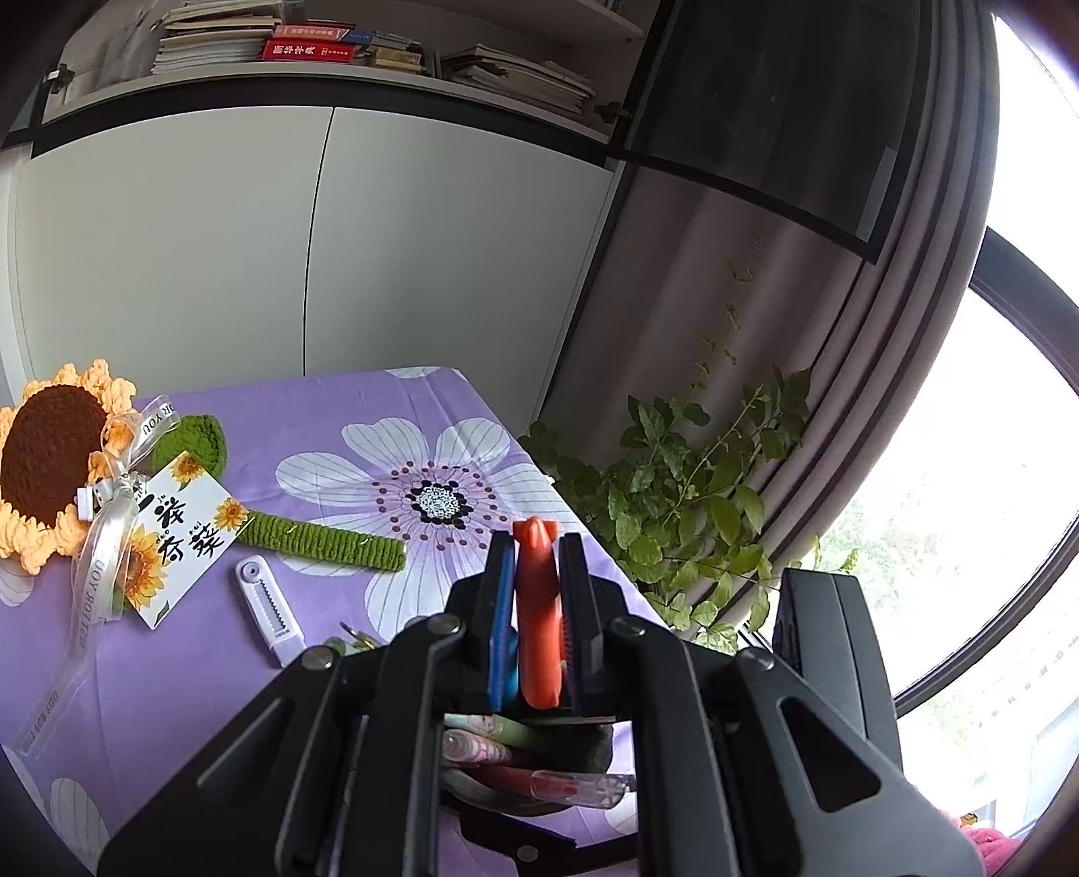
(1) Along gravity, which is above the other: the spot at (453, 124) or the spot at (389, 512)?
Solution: The spot at (453, 124)
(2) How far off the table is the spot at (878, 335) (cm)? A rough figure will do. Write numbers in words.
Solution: Twenty-six centimetres
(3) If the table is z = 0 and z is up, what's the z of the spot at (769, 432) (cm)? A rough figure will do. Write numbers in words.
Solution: Three centimetres
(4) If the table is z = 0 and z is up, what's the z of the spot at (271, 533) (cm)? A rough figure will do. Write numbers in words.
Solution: Two centimetres
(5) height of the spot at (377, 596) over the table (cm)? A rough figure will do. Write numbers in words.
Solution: Zero centimetres
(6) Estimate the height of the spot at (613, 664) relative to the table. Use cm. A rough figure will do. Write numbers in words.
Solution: Seventeen centimetres
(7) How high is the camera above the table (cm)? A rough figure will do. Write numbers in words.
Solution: Twenty-five centimetres
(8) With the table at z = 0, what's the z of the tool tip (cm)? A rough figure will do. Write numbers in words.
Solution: Fifteen centimetres
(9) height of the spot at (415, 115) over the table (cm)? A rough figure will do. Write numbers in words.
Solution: Thirty-one centimetres
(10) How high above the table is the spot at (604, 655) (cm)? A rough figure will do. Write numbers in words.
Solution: Seventeen centimetres
